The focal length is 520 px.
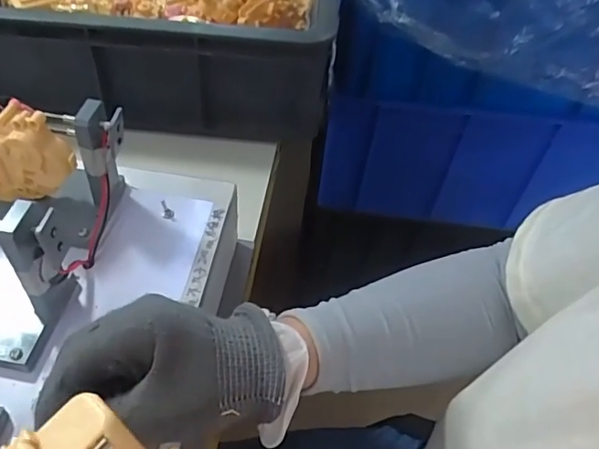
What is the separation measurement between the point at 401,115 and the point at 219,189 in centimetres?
43.1

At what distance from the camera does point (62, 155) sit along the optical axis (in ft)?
1.09

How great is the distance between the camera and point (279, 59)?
0.48m

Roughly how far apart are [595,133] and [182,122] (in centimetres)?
58.4

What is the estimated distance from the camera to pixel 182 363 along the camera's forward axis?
0.24 metres

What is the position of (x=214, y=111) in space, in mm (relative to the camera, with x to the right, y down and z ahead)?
(-88, -117, 536)

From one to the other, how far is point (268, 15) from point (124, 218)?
1.135ft

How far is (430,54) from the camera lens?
67.3 cm

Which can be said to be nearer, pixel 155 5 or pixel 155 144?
pixel 155 144

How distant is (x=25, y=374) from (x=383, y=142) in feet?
2.04

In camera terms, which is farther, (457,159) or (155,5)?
(457,159)

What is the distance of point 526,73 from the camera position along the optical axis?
2.293 ft

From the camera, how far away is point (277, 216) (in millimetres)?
987

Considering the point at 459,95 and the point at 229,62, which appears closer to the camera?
the point at 229,62

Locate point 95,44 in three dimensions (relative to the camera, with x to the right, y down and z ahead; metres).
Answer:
(-0.194, -0.171, 0.482)

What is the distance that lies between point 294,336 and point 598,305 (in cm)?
14.4

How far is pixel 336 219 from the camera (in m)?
1.01

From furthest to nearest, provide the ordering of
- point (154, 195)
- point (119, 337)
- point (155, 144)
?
1. point (155, 144)
2. point (154, 195)
3. point (119, 337)

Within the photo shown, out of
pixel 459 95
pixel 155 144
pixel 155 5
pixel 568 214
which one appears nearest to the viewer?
pixel 568 214

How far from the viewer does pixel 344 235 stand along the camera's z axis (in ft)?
3.36

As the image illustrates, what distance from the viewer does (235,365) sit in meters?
0.26

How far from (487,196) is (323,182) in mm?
261

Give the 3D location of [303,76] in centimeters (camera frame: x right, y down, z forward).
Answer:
(0.2, -13.9, 49.8)
